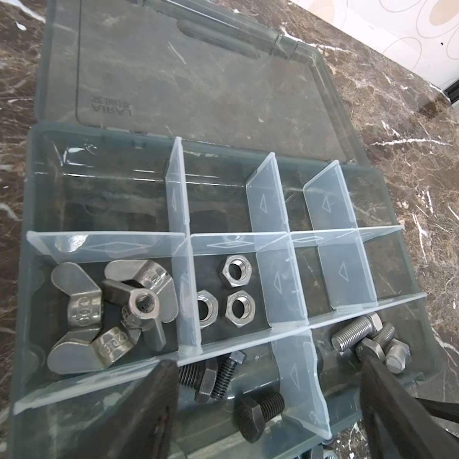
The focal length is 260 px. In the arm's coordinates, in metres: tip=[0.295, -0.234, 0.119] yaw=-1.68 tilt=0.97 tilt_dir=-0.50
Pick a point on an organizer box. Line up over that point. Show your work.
Organizer box: pixel (22, 302)
Where the gripper would land: (197, 365)
Error right in the image ≈ -0.090 m
Error up in the image ≈ 0.027 m
Image right, in the arm's axes = (cos(yaw), sin(yaw)) = (cos(-1.68), sin(-1.68)) = (-0.109, -0.994)
Image up, in the arm's axes = (-sin(yaw), cos(yaw)) = (0.994, -0.109)
Move = error right × image right + error up × image up = -0.090 × (-0.109, -0.994) + 0.027 × (0.994, -0.109) = (0.037, 0.087) m
Target = tip + move = (0.295, -0.234) + (0.037, 0.087) = (0.332, -0.147) m
Length of the move = √(0.037² + 0.087²) = 0.095 m
Lined up to begin with (within 0.02 m)? 0.095 ≥ 0.02, so no
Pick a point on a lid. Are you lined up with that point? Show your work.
Lid: pixel (182, 79)
Where the gripper would land: (197, 365)
Error right in the image ≈ -0.035 m
Error up in the image ≈ 0.239 m
Image right, in the arm's axes = (cos(yaw), sin(yaw)) = (cos(-1.68), sin(-1.68)) = (-0.109, -0.994)
Image up, in the arm's axes = (-sin(yaw), cos(yaw)) = (0.994, -0.109)
Move = error right × image right + error up × image up = -0.035 × (-0.109, -0.994) + 0.239 × (0.994, -0.109) = (0.241, 0.009) m
Target = tip + move = (0.295, -0.234) + (0.241, 0.009) = (0.536, -0.225) m
Length of the move = √(0.241² + 0.009²) = 0.241 m
Lined up (within 0.02 m)? 0.241 ≥ 0.02, so no
